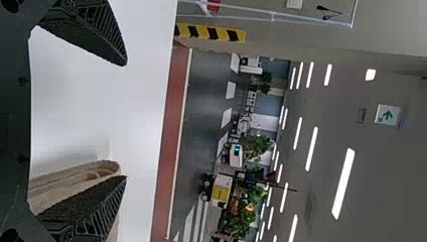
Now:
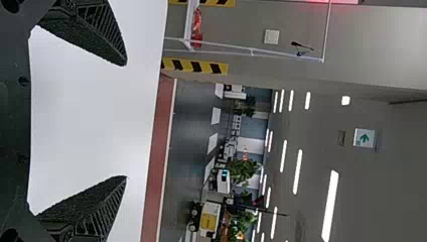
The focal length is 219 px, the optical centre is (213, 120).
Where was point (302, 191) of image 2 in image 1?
[315, 168]
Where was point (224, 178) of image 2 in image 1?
[236, 153]
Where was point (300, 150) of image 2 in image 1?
[316, 128]
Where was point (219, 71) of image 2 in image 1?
[236, 38]
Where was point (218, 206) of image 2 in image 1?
[229, 178]
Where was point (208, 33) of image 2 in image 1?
out of view
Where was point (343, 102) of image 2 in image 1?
[368, 77]
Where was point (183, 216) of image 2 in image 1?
[196, 187]
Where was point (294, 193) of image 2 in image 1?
[306, 170]
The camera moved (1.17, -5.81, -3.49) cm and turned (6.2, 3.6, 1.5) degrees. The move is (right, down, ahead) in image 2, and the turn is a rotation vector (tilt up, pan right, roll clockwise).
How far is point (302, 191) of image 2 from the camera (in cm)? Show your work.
In image 1: (315, 168)
Lens distortion: small
Corrected for the turn = (315, 168) rotated by (-6.2, -3.6, -1.5) degrees = (303, 189)
Parallax in y = 189 − 191 = -2 px, too small to triangulate
Depth by eye ≈ 555.3 cm
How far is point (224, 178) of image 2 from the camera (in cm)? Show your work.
In image 1: (236, 153)
Lens distortion: small
Corrected for the turn = (236, 153) rotated by (-6.2, -3.6, -1.5) degrees = (224, 177)
Parallax in y = 177 − 178 = -1 px, too small to triangulate
Depth by eye ≈ 736.3 cm
